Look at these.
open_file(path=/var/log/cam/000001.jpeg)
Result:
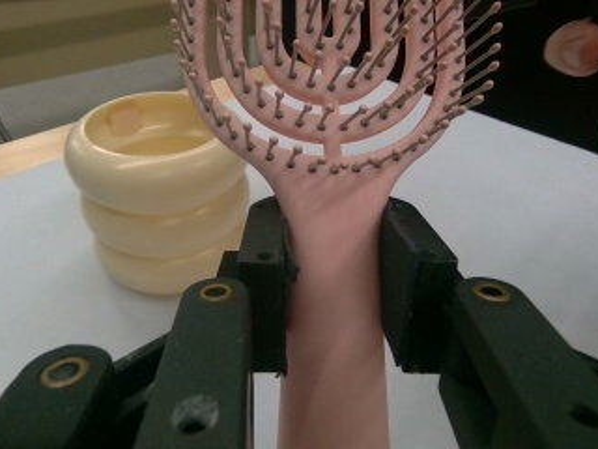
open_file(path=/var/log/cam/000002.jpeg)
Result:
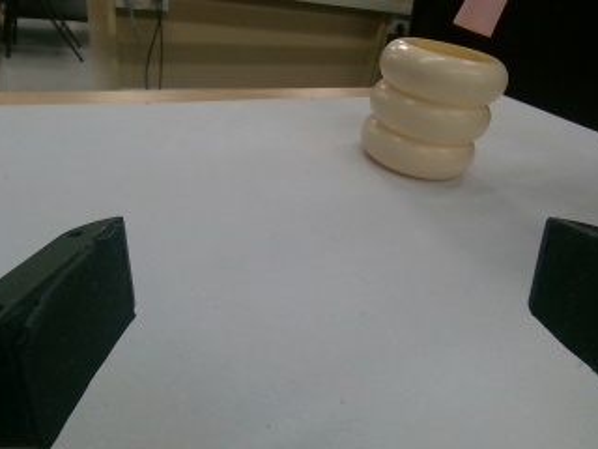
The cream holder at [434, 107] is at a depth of thirty-two centimetres.
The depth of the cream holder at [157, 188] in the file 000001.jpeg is twenty centimetres.
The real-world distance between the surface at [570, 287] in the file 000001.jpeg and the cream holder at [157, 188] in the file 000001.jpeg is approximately twenty-nine centimetres.
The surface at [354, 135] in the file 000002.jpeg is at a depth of forty-one centimetres.
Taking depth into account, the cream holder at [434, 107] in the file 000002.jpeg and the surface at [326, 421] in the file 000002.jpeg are twenty-five centimetres apart.
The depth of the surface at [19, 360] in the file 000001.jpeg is twenty-two centimetres.
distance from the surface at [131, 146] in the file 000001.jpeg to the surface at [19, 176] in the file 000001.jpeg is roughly sixteen centimetres
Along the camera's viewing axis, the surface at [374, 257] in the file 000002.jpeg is twenty-five centimetres out.
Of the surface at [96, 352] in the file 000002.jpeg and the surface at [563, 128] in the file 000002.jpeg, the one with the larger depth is the surface at [563, 128] in the file 000002.jpeg.
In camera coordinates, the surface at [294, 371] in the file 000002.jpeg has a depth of seventeen centimetres.
